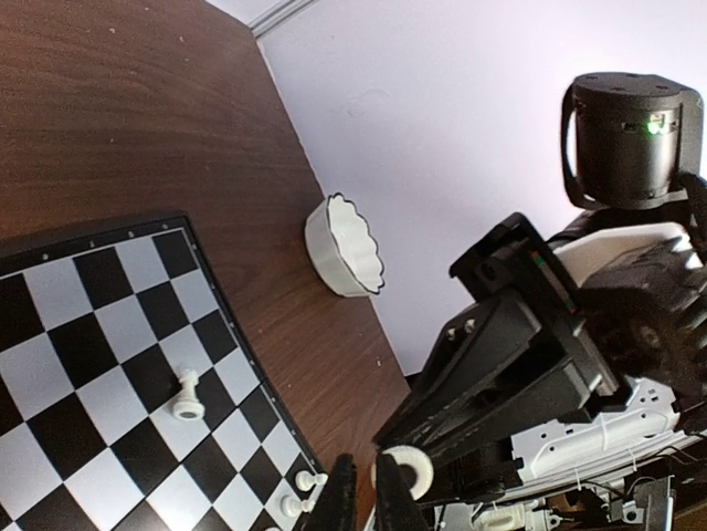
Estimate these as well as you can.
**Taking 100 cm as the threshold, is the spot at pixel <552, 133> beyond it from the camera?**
No.

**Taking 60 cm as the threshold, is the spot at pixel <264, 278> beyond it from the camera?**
No.

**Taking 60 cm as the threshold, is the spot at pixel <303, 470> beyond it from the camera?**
No.

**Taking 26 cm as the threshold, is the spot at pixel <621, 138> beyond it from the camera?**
No.

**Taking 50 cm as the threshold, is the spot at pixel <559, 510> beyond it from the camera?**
Yes.

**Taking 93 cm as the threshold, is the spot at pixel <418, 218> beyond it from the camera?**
No.

